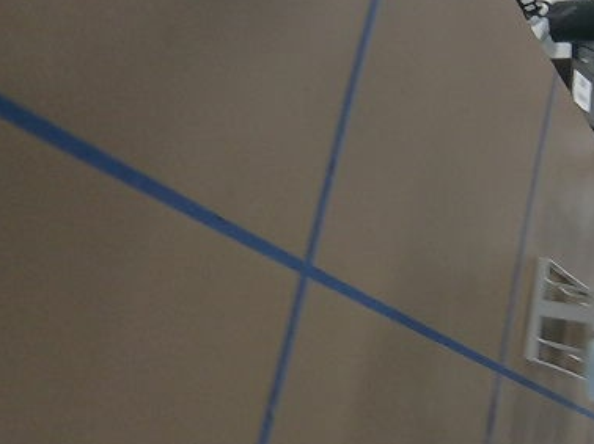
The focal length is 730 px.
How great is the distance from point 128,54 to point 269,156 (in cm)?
12.8

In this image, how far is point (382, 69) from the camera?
61.3cm

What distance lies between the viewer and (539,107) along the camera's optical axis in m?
0.866

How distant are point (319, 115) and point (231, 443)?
239 millimetres

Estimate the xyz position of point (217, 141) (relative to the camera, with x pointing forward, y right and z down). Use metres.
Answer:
(0.465, -0.049, -0.050)

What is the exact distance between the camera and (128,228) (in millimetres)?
414

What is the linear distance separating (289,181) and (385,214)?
13.7 cm

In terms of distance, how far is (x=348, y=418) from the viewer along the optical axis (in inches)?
23.92

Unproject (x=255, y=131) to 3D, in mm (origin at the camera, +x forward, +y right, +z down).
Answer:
(492, -27, -61)

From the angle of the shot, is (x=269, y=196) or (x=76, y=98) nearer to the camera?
(x=76, y=98)

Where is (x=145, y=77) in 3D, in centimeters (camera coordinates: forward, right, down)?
(41.9, -8.4, -8.1)

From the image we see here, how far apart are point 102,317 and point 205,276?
0.250 feet

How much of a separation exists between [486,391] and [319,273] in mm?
334

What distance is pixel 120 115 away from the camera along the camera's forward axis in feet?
1.332

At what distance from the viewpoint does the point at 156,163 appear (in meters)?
0.427

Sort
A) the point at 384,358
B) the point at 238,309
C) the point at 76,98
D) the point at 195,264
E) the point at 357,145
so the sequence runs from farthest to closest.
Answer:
the point at 384,358
the point at 357,145
the point at 238,309
the point at 195,264
the point at 76,98

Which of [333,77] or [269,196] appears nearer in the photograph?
[269,196]

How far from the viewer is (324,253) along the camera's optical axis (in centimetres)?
56.5

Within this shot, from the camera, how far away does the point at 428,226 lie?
689 mm

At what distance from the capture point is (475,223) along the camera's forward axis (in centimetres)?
76.1

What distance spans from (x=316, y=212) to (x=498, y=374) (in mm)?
382

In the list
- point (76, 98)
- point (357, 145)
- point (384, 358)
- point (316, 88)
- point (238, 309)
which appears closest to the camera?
point (76, 98)

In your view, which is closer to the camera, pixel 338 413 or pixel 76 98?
pixel 76 98
